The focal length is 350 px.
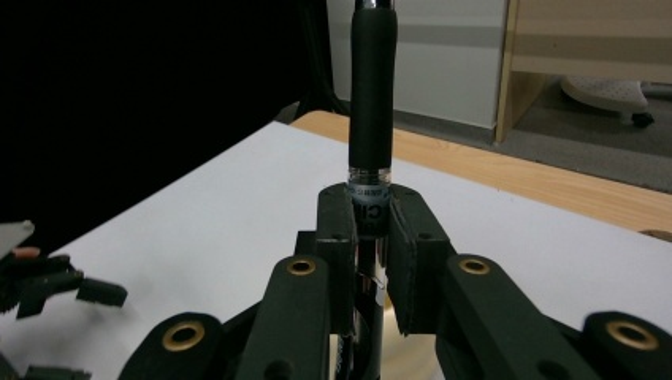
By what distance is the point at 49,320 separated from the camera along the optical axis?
1.167ft

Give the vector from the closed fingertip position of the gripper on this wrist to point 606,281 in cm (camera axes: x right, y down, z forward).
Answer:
(21.3, 6.9, 16.8)

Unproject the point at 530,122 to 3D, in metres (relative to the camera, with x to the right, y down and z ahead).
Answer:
(0.908, -0.312, 1.598)

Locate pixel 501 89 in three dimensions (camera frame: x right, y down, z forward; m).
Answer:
(0.667, -0.402, 1.375)

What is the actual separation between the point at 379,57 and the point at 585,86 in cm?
191.4

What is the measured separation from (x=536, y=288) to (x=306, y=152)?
0.346m

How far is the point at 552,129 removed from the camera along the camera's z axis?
1527mm

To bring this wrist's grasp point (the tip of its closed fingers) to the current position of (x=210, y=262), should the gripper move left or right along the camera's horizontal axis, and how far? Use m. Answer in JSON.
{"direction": "left", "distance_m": 0.147}

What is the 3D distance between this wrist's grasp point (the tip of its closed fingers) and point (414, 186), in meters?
0.317

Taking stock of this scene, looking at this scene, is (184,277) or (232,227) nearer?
(184,277)

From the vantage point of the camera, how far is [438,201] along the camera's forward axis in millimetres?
388

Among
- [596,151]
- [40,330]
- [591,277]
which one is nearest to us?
[591,277]

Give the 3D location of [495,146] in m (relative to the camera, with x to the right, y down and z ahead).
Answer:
(0.695, -0.187, 1.493)

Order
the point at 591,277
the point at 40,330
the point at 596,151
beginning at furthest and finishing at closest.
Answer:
the point at 596,151, the point at 40,330, the point at 591,277

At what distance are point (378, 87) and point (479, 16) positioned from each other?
56.97 inches

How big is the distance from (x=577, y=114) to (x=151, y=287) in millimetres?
1843

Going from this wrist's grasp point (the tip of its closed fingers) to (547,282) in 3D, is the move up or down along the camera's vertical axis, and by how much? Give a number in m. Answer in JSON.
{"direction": "down", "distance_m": 0.072}

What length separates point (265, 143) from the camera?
0.569 metres

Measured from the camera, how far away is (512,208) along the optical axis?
0.360m

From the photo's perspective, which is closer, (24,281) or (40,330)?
(24,281)

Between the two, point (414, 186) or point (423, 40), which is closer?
point (414, 186)

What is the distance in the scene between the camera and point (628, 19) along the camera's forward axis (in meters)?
1.047

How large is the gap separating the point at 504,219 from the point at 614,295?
10.8 centimetres

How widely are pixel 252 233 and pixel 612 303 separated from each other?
34.3cm

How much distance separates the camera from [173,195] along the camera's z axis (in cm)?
49.4

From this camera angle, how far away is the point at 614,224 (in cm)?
34.9

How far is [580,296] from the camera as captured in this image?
10.79 inches
